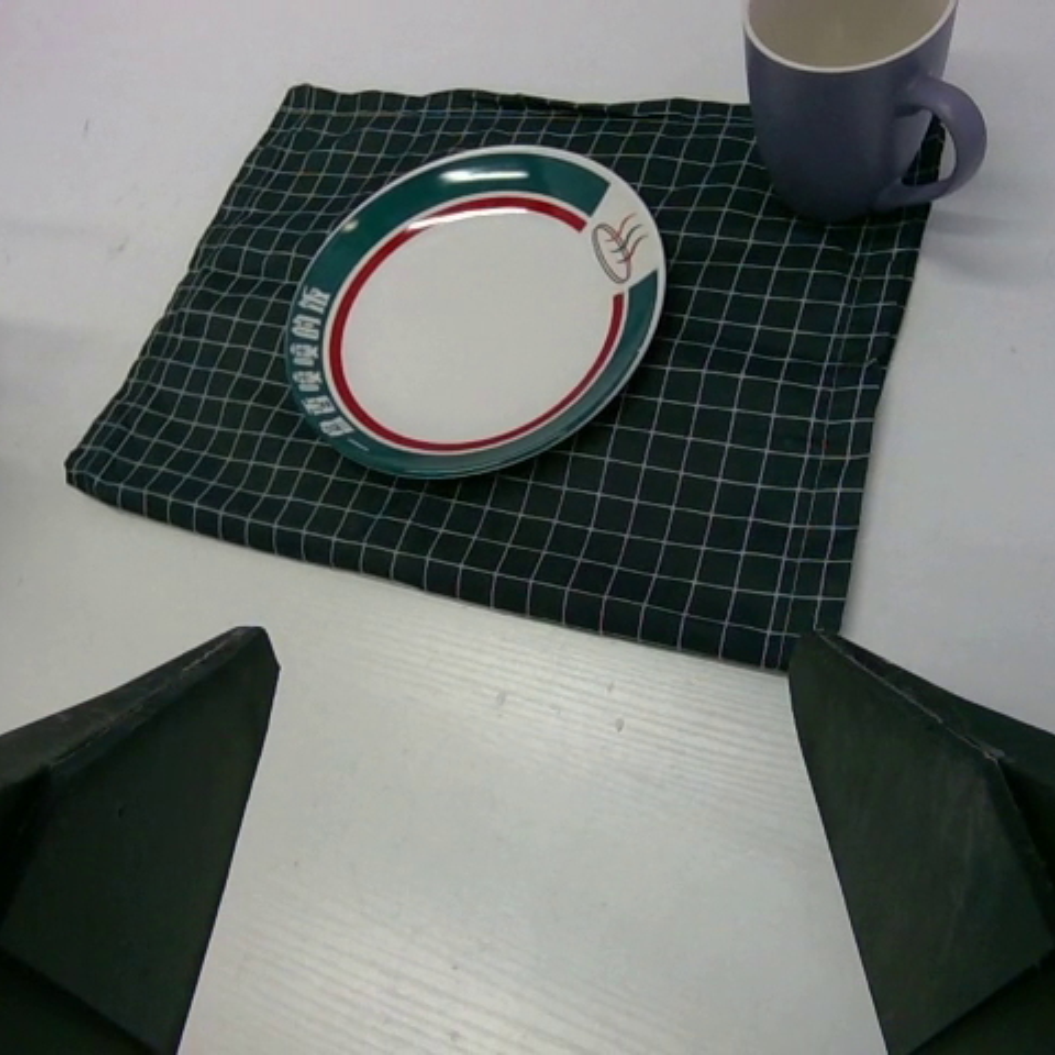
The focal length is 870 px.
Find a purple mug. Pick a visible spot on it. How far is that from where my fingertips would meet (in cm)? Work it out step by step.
Where the fingertips would meet: pixel (526, 645), depth ≈ 14.9 cm
Purple mug: pixel (849, 89), depth ≈ 33.4 cm
Ahead = object depth - fingertip depth = 33.4 - 14.9 = 18.5 cm
Right of the fingertips ≈ 12.6 cm
Down from the fingertips ≈ -19.0 cm
Distance = sqrt(ahead^2 + right^2 + down^2) = sqrt(18.5^2 + 12.6^2 + (-19.0)^2) = 29.4 cm
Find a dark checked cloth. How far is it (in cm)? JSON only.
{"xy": [693, 522], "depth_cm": 37.8}
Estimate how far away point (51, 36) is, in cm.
68.3
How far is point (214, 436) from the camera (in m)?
0.472
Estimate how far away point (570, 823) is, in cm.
34.7
